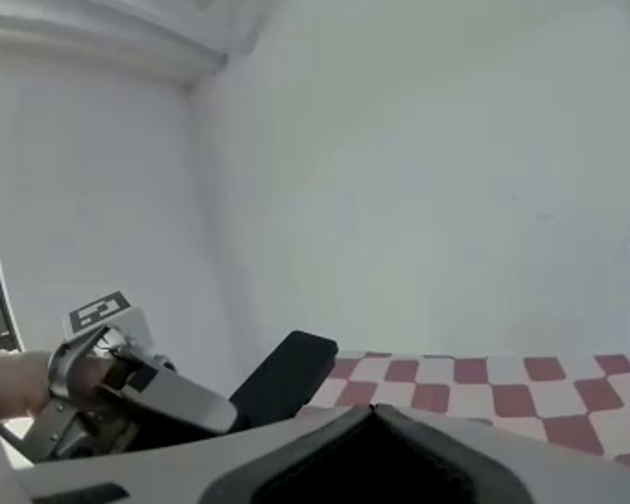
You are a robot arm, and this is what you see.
nearest to cam (the point at (319, 324)|the point at (196, 427)) = The point at (196, 427).
distance between the point at (142, 181) and the point at (619, 238) = 2092 millimetres.
3D dist the point at (345, 21) to the point at (319, 324) = 1394 millimetres.
